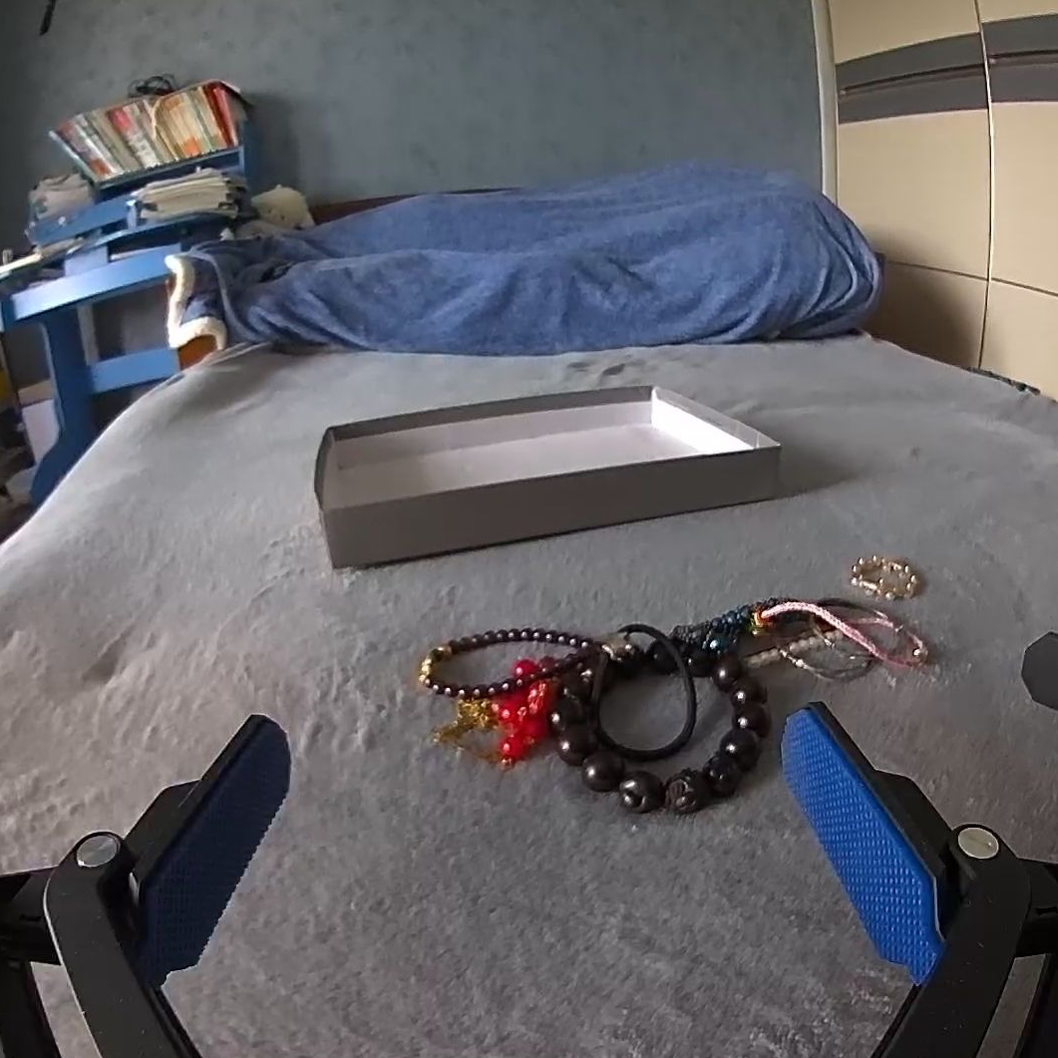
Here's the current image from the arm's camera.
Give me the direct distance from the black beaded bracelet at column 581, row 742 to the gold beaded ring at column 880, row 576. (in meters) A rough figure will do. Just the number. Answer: 0.20
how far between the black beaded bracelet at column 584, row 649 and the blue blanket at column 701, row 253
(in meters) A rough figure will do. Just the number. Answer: 1.05
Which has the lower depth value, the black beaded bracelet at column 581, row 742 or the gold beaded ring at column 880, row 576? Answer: black beaded bracelet
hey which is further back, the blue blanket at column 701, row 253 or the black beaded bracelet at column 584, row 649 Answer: blue blanket
